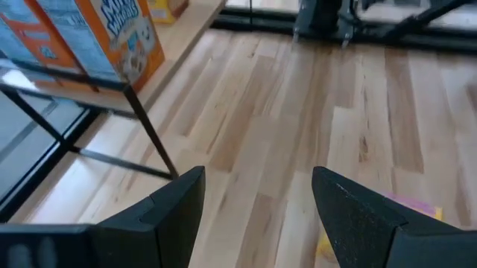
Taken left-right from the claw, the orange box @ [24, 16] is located 0.185 m left.
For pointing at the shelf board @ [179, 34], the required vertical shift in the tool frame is up.
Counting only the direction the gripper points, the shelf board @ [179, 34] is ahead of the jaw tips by 0.251 m.
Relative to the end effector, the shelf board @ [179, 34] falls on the left.
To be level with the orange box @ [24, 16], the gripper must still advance 0.118 m.
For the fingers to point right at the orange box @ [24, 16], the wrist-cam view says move up.
